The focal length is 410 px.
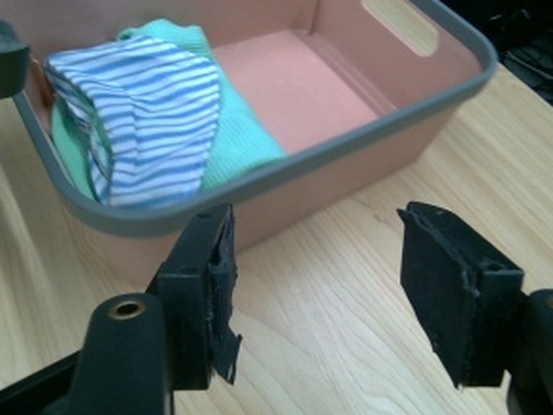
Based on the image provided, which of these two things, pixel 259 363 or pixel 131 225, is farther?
pixel 259 363

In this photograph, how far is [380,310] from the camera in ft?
0.809

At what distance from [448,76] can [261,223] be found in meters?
0.176

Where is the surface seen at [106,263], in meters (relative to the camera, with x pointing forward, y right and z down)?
(0.237, -0.097, 0.032)

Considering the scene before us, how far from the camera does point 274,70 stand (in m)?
0.349

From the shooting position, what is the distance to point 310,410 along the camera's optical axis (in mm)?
210

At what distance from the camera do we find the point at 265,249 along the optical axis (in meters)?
0.257

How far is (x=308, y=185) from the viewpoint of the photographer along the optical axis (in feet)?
0.760

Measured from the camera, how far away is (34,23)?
0.257 m

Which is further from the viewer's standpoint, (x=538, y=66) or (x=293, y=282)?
(x=538, y=66)

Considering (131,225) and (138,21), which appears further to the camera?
(138,21)

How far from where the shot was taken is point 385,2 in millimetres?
324

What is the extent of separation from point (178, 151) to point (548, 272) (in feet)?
0.868

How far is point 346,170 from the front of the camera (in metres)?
0.248

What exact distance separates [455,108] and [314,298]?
14.9 cm

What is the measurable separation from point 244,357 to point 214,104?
16.1 centimetres

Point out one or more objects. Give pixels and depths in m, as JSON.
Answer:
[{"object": "bundled cloth", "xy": [153, 112], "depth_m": 0.263}]

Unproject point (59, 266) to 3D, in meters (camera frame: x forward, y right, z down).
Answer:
(0.231, -0.121, 0.033)
